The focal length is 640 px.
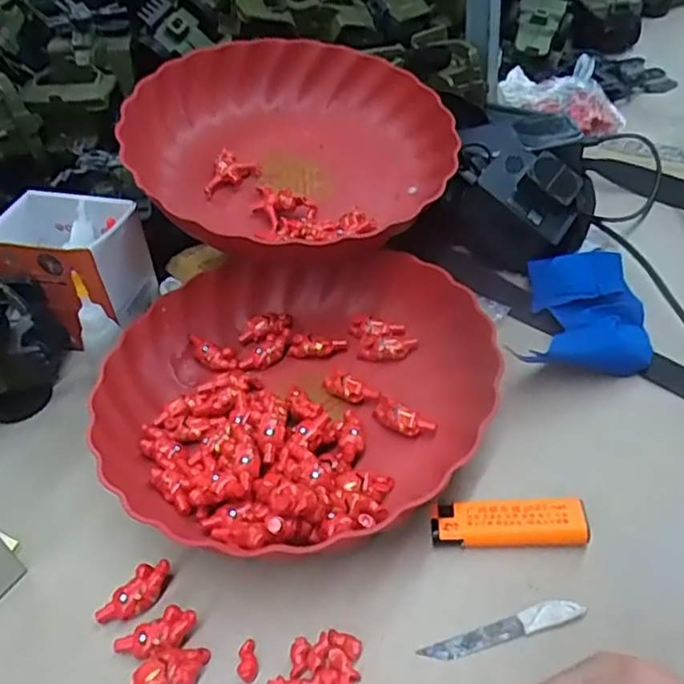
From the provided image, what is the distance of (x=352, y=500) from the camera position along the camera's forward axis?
34.8cm

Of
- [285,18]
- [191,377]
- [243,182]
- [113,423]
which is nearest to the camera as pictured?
[113,423]

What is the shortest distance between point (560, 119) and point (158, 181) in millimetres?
361

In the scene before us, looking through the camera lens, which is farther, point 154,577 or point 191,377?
point 191,377

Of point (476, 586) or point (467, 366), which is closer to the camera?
point (476, 586)

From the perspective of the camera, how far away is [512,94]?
742mm

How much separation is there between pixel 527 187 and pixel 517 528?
0.870 ft

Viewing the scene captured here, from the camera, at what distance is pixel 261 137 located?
0.55m

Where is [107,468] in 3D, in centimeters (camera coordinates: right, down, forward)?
(-13.0, 7.1, 35.6)

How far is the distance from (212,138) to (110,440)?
275 mm

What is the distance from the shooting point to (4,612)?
1.127ft

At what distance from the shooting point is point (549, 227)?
482 millimetres

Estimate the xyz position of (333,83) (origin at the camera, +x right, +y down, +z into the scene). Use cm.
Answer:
(-0.7, -22.9, 56.9)

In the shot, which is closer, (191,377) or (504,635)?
(504,635)

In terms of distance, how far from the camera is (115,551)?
36.2 centimetres

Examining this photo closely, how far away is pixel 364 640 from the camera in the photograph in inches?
12.22

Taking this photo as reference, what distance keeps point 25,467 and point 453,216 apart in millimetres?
363

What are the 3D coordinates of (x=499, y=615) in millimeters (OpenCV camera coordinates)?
(78, 136, 318)

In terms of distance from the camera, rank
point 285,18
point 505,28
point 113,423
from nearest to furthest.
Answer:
point 113,423 < point 285,18 < point 505,28

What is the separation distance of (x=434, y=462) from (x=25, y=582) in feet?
0.79

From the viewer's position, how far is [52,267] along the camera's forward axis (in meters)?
0.44

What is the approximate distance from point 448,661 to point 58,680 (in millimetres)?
191

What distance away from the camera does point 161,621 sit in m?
0.32
